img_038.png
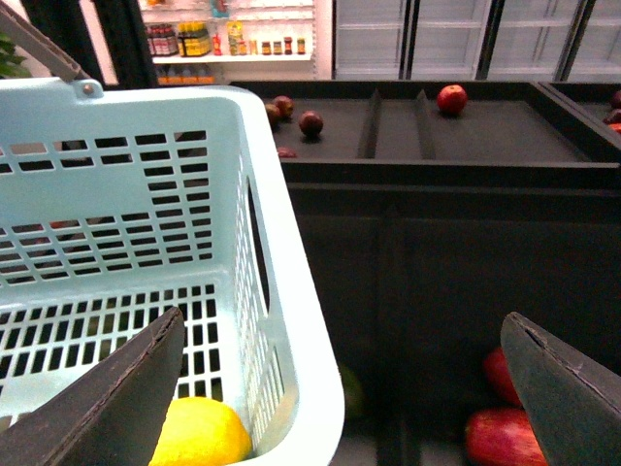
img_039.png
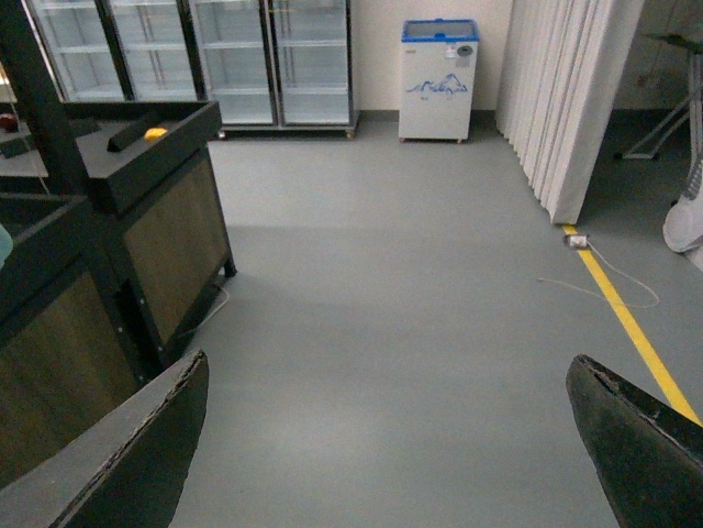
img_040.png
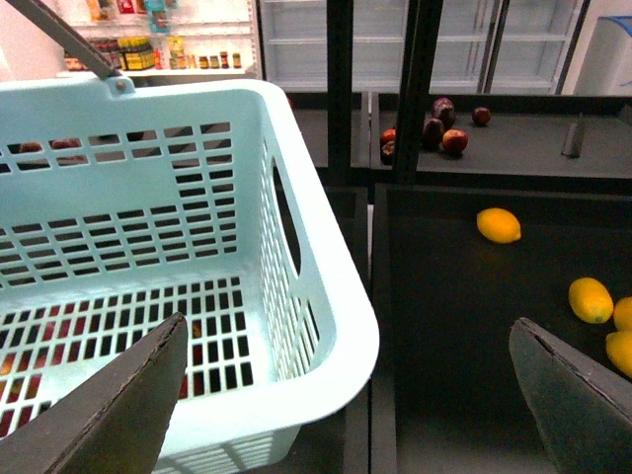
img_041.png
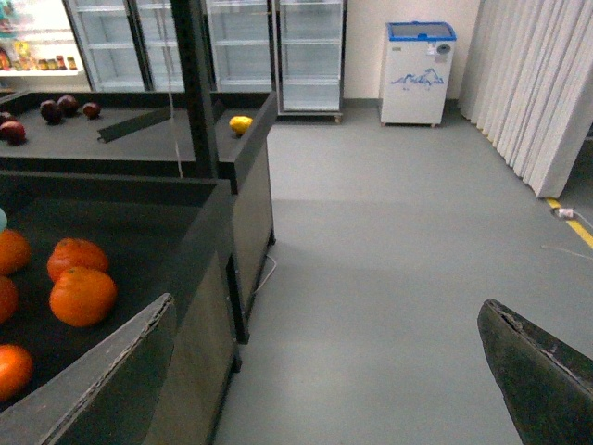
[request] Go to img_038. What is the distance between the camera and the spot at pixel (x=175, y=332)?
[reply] It's 3.7 inches away.
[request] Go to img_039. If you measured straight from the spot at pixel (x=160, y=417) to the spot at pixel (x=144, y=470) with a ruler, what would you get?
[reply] Close to 0.3 inches.
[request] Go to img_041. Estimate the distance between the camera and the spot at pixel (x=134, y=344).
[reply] Somewhere near 3.1 inches.
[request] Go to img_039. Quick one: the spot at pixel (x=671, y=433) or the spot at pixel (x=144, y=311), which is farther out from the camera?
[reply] Looks like the spot at pixel (x=144, y=311).
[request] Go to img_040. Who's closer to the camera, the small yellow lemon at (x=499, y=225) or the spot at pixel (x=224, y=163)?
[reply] It looks like the spot at pixel (x=224, y=163) is nearer.
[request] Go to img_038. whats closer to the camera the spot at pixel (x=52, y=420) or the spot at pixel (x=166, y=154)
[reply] The spot at pixel (x=52, y=420) is nearer.
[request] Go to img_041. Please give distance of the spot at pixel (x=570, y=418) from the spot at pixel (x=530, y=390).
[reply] The distance is about 0.4 inches.
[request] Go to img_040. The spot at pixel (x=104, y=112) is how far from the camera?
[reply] Somewhere near 11.8 inches.
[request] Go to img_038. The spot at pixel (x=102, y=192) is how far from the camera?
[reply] Depth: 12.4 inches.
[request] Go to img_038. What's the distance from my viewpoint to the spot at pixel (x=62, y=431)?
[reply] Maybe 2.4 inches.
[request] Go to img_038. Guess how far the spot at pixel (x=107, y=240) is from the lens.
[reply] It's roughly 13.6 inches from the lens.
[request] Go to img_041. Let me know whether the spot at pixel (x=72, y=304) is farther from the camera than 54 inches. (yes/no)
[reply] no
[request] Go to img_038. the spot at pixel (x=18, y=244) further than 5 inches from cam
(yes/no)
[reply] yes
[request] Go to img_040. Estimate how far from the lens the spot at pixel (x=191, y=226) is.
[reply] Close to 14.9 inches.
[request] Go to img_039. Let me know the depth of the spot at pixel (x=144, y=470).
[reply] About 2.9 inches.
